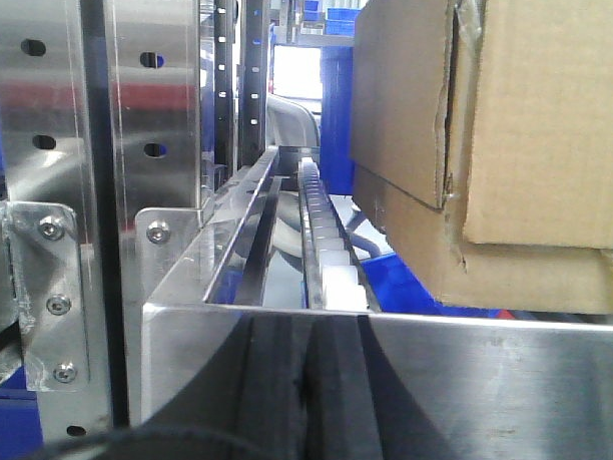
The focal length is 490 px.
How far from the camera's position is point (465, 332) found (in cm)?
16.9

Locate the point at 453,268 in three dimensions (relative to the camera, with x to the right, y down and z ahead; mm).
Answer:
(77, 20, 263)

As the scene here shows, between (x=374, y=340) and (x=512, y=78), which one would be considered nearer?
(x=374, y=340)

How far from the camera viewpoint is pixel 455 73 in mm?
240

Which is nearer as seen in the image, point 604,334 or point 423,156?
point 604,334

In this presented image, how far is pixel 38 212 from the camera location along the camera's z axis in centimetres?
27.1

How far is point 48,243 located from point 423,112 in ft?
0.730

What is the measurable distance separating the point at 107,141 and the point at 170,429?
243 millimetres

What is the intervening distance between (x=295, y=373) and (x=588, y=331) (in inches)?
5.62

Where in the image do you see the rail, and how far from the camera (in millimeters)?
[507, 387], 176 millimeters

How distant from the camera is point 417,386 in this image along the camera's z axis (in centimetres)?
16.8

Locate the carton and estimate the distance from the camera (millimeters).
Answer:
(527, 115), 231 millimeters

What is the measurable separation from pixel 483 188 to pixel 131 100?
0.184 metres

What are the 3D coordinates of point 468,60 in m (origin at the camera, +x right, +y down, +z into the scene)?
(0.077, -0.080, 0.234)

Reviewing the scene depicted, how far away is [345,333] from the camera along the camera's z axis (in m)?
0.091

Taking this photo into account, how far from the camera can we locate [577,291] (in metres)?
0.264

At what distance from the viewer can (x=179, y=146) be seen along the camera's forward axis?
0.270m

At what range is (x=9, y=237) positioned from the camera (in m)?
0.276
